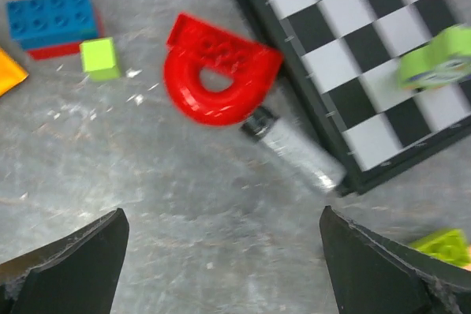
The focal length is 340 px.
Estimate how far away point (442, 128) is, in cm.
28.2
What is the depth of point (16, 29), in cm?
25.9
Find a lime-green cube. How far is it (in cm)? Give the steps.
Location: (97, 49)
Edges: (82, 62), (117, 56)
Apparent span = sqrt((117 - 82)**2 + (62 - 56)**2) = 36 px
Real span ~ 2.9 cm
Distance = focal length * real span / apparent span = 340 * 2.9 / 36 = 27.4 cm
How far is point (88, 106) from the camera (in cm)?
29.9
